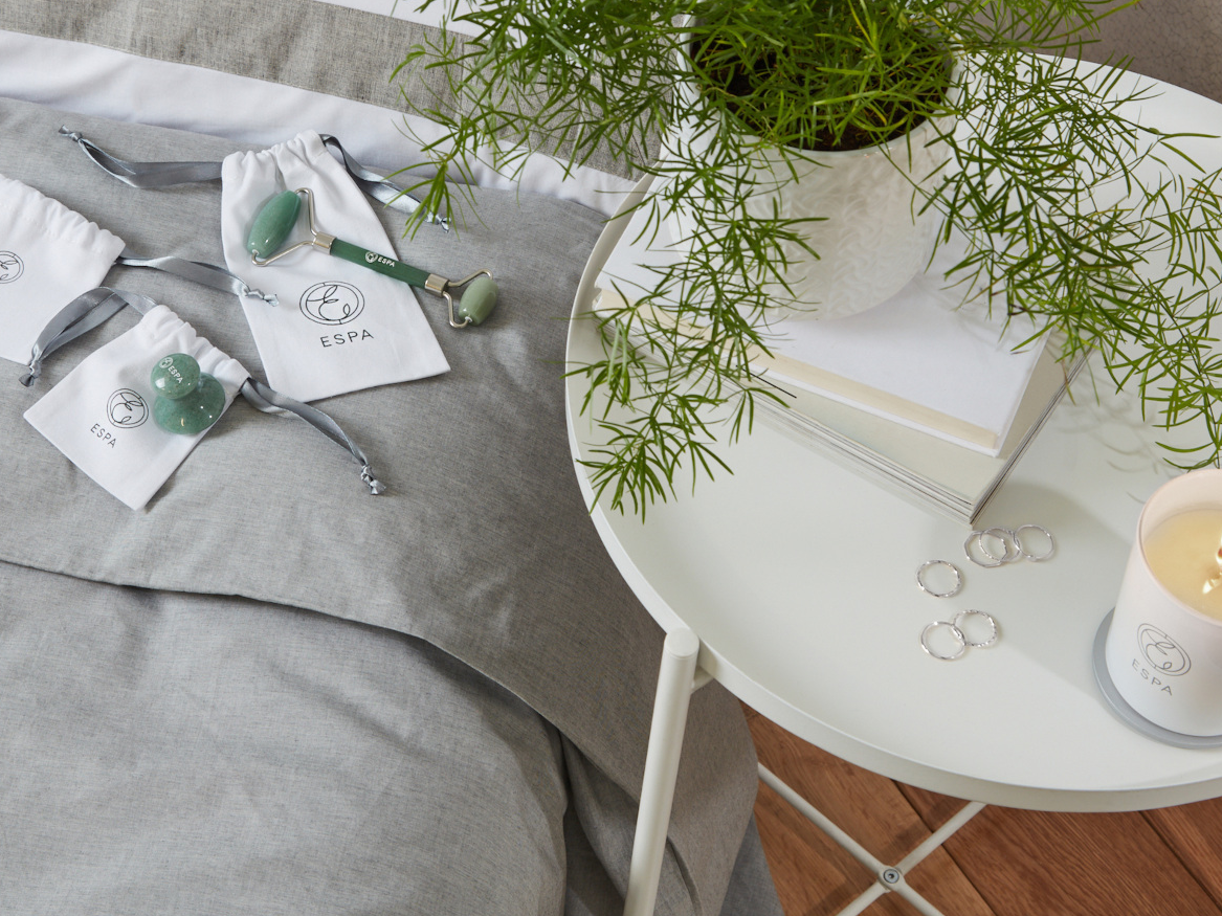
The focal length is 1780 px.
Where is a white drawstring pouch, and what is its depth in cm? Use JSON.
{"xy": [320, 287], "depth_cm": 95.3}
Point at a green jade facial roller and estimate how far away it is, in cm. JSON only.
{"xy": [285, 220], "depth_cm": 96.6}
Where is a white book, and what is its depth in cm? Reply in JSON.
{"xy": [897, 385], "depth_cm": 75.3}
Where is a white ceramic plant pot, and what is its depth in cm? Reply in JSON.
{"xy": [851, 222], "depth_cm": 71.8}
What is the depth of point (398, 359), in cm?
91.5
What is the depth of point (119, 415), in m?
0.889
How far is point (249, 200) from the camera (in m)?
0.991
